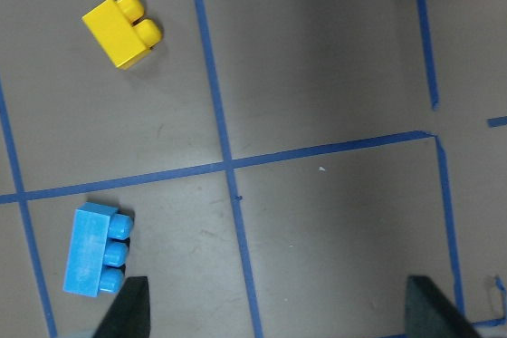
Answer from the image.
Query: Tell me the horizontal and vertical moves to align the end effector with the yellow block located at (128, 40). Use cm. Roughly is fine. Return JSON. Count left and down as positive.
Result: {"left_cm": 14, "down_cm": -12}
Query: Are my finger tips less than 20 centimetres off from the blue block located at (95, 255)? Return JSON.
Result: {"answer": false}
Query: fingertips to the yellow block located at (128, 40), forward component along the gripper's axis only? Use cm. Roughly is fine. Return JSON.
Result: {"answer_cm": 29}
